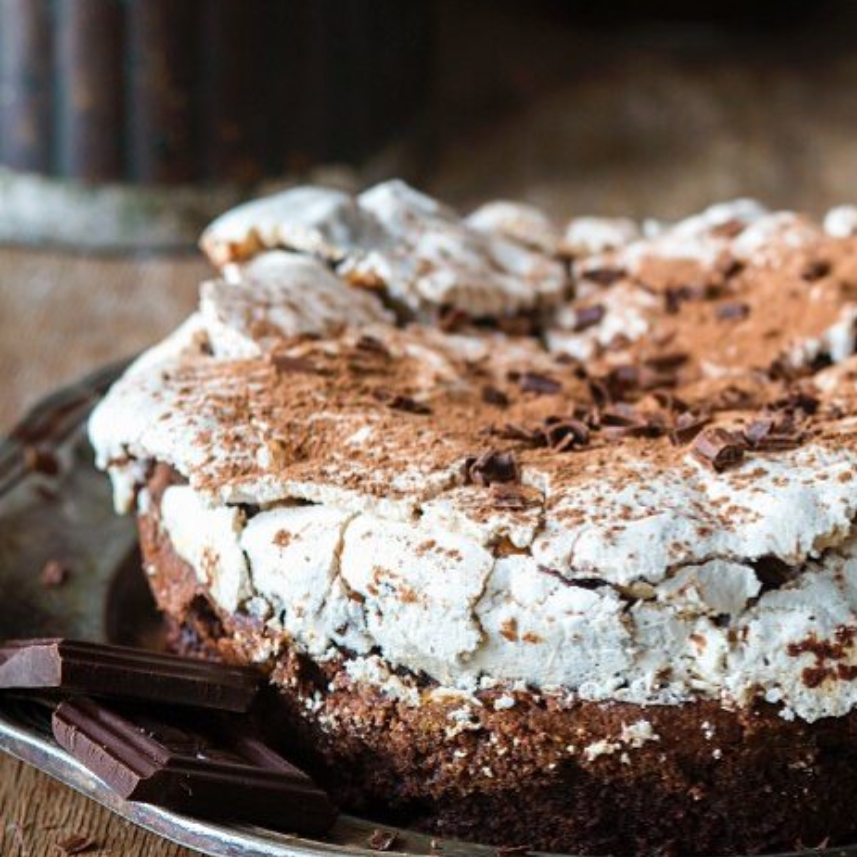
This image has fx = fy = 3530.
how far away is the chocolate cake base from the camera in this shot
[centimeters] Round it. 65 centimeters
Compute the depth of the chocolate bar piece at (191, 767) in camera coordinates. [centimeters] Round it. 64 centimeters
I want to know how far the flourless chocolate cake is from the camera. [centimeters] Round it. 65 centimeters
